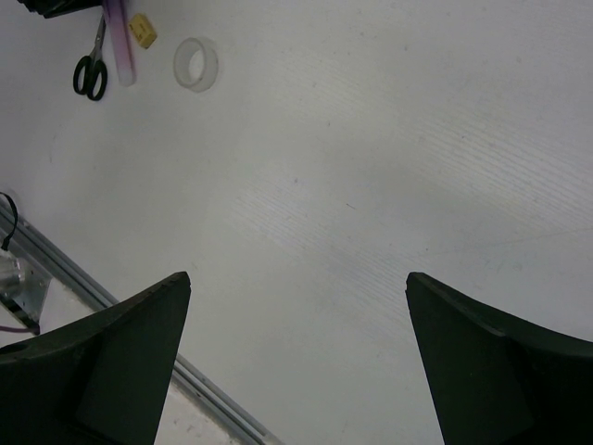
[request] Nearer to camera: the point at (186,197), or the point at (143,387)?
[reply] point at (143,387)
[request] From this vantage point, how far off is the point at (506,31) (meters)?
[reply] 0.286
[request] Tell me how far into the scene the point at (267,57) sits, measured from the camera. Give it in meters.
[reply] 0.373
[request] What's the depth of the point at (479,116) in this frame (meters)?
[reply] 0.299
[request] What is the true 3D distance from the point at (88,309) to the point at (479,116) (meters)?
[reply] 0.547
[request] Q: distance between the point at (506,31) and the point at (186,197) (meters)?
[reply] 0.353
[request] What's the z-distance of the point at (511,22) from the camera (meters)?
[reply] 0.284
